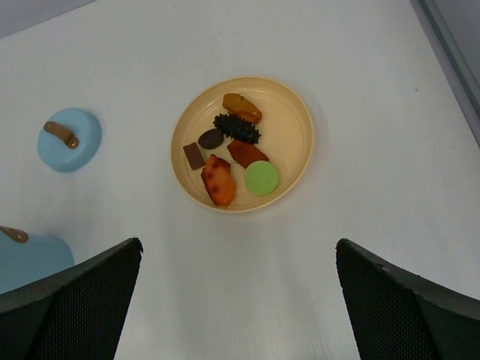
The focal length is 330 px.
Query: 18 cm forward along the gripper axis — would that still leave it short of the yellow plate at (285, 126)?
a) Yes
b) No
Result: a) Yes
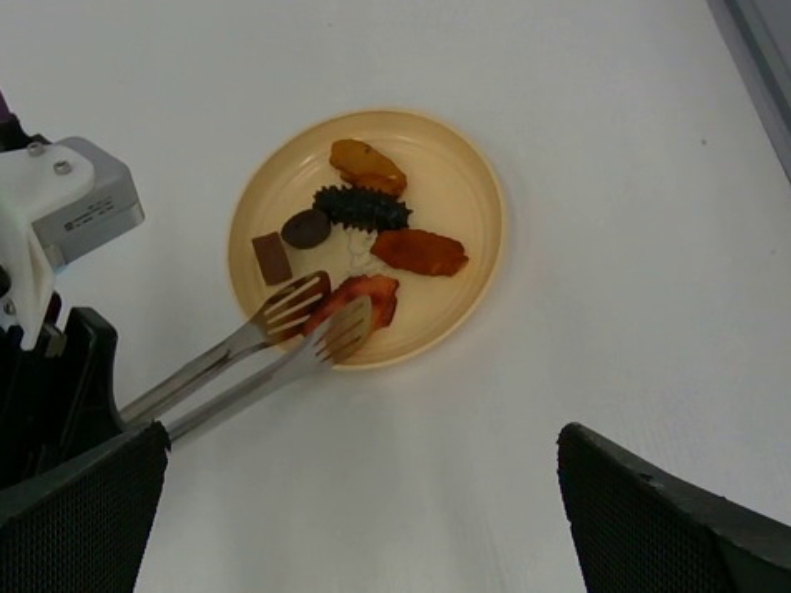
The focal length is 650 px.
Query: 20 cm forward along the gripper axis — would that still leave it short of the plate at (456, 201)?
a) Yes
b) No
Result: a) Yes
